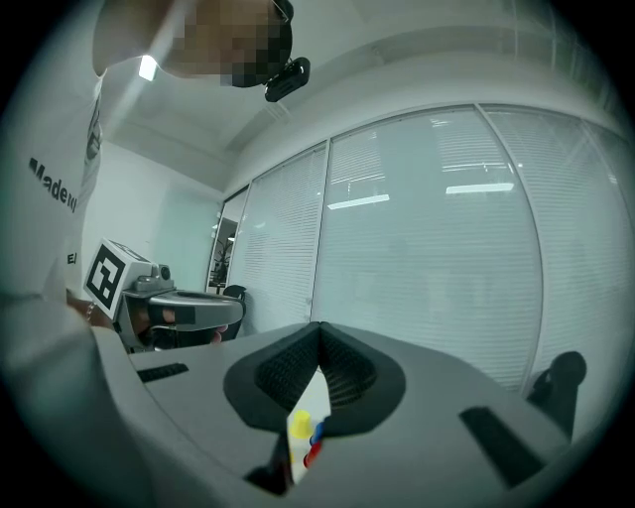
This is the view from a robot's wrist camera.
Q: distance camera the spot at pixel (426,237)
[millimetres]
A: About 546 mm
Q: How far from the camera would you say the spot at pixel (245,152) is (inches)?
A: About 79.6 in
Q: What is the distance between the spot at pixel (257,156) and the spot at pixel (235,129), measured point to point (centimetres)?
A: About 76.7 cm
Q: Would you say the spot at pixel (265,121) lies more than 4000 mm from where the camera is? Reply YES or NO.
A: NO
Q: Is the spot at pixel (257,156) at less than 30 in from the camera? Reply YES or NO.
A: NO
